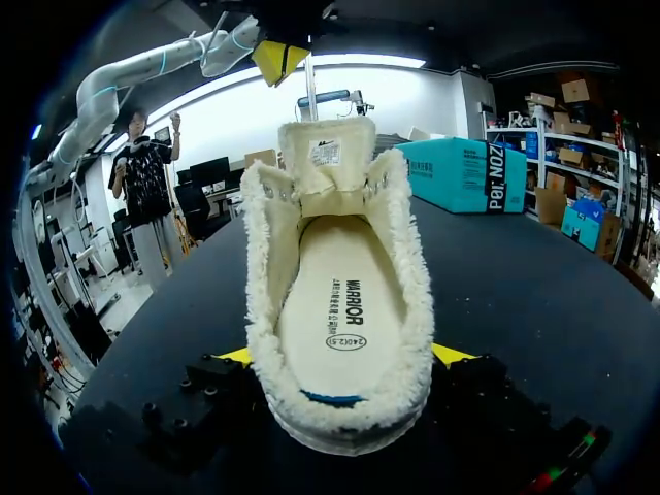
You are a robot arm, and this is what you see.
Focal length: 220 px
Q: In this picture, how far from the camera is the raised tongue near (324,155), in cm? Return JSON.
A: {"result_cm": 16.2}
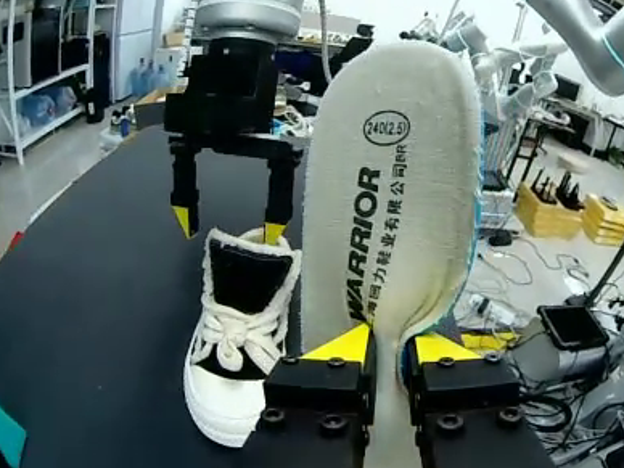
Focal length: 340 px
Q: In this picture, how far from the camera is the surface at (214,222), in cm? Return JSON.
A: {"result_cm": 51.7}
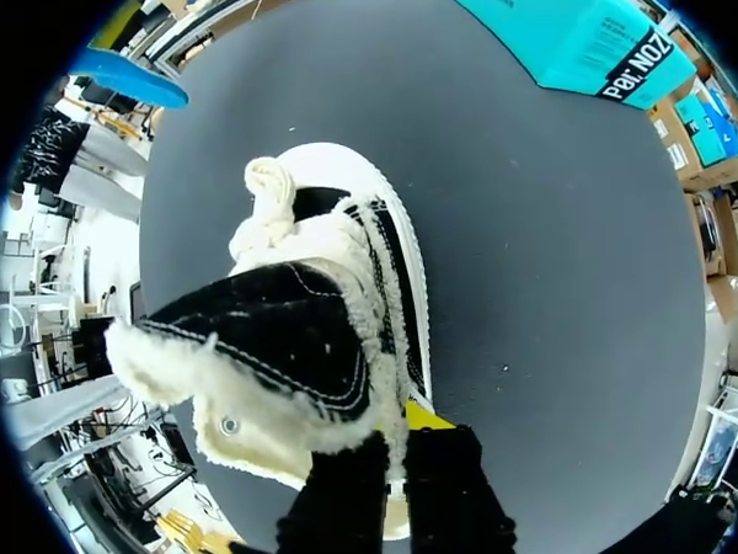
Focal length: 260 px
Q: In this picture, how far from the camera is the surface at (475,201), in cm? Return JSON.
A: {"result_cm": 17.0}
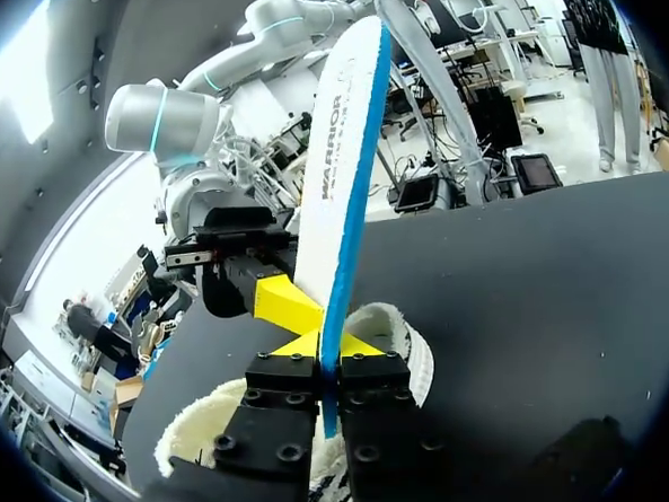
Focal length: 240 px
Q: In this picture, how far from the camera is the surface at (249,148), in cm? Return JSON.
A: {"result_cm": 160.8}
